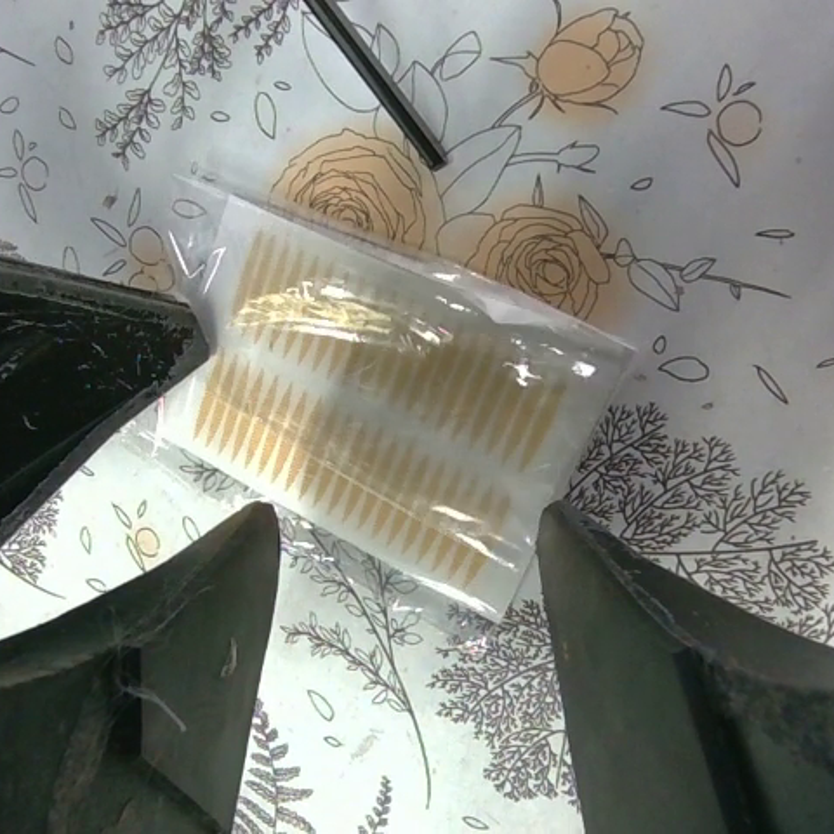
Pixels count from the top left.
1. Gripper aimed at the packet at 381,400, within 20 mm?
yes
2. Estimate how much forward motion is left before the fingertips draw even with the packet at 381,400. Use a full sentence.
Counting only the direction the gripper points, the packet at 381,400 is ahead of the jaw tips by 24 mm.
